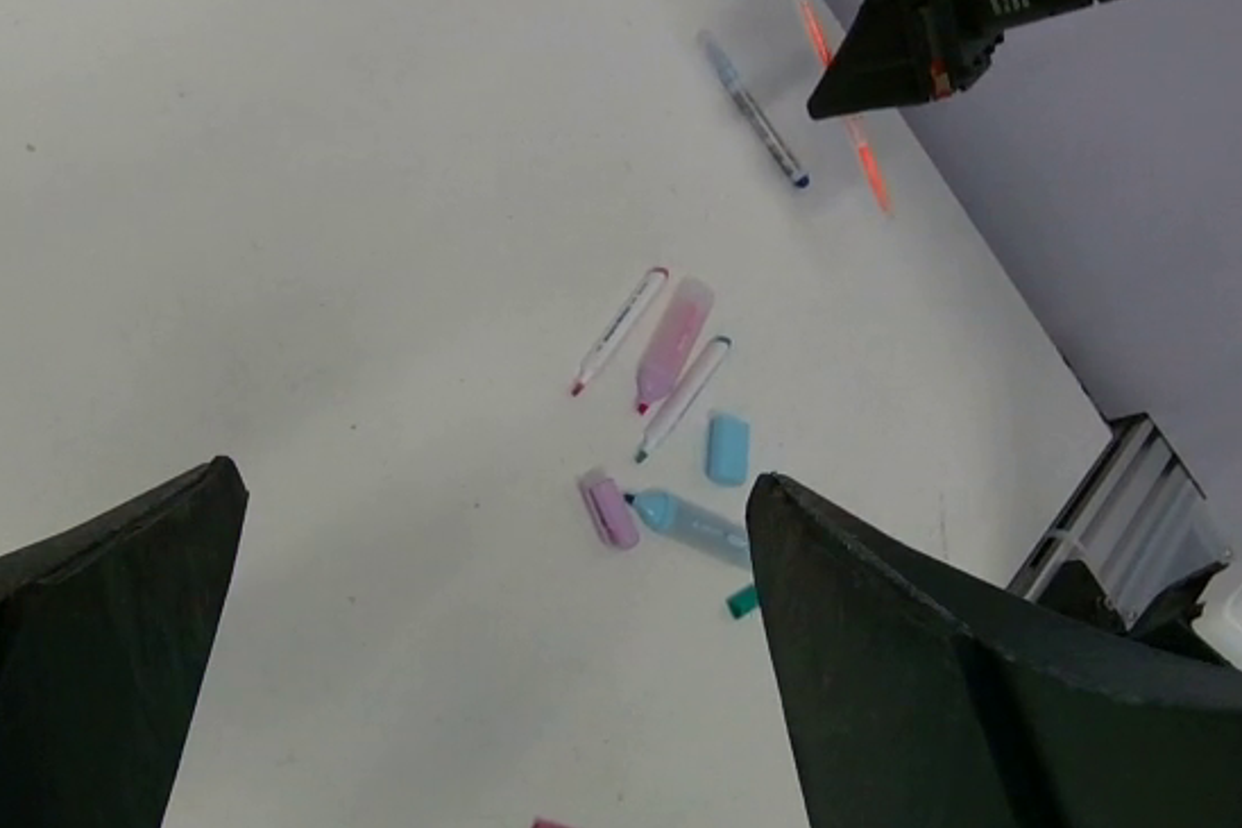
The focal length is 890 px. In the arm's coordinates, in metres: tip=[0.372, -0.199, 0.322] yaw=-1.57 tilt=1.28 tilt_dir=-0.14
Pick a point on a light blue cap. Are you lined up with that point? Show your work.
Light blue cap: at (726, 459)
Spot straight below the gripper: (240, 635)
Offset right in the picture: about 0.273 m
Offset up in the picture: about 0.119 m
Picture right, in the arm's axes = (cos(yaw), sin(yaw)) = (cos(-1.57), sin(-1.57)) = (0.001, -1.000)
Picture up, in the arm's axes = (-sin(yaw), cos(yaw)) = (1.000, 0.001)
Move = offset right * picture right + offset up * picture up = 0.273 * (0.001, -1.000) + 0.119 * (1.000, 0.001) = (0.119, -0.273) m
New position = tip + move = (0.372, -0.199) + (0.119, -0.273) = (0.491, -0.472) m
Distance to move = sqrt(0.119^2 + (-0.273)^2) = 0.298 m
Lined up (within 0.02 m)? 0.298 >= 0.02, so no
